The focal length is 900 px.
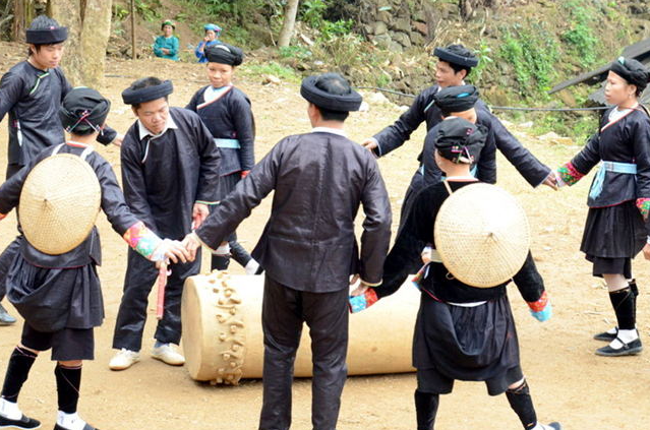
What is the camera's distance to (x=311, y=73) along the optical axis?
2087 centimetres

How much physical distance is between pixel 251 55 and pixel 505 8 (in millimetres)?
10558

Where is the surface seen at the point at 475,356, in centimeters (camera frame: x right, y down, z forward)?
(73, 68, 437)

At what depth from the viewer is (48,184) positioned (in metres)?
4.44

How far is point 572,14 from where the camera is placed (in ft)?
93.8

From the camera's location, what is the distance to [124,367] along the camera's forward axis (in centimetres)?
583

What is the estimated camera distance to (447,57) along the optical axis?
6.15m

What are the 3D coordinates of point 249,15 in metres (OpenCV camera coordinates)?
(-2.02, -5.34, 23.86)

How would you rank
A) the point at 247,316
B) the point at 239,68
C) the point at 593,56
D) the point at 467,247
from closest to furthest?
the point at 467,247 < the point at 247,316 < the point at 239,68 < the point at 593,56

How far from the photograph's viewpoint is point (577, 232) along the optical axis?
9.74 meters

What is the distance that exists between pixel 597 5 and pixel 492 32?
4.82 metres

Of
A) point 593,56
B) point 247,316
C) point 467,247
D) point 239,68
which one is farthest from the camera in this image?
point 593,56

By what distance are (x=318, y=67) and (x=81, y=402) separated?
1655 cm

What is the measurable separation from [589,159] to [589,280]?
2198mm

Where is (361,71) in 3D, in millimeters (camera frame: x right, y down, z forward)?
(913, -3581, 22353)

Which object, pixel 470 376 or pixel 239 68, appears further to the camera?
pixel 239 68

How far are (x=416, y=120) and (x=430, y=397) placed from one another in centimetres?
269

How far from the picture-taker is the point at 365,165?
4520mm

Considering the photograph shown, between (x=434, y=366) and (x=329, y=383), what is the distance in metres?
0.54

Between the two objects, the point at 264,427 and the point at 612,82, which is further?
the point at 612,82

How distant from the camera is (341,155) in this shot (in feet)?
14.7

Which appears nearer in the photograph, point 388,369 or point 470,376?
point 470,376

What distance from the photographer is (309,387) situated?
18.5ft
